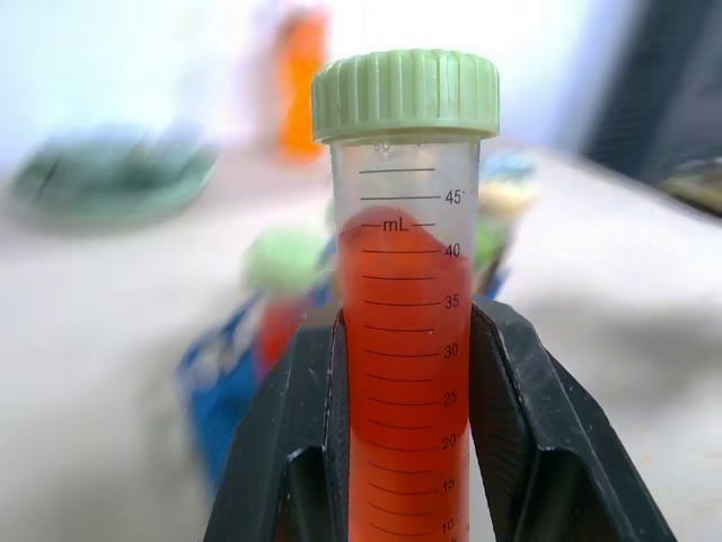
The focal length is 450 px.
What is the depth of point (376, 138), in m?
0.075
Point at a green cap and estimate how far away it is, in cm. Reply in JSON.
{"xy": [417, 89], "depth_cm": 7.0}
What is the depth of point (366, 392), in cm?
8.7
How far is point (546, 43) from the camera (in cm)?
85.0
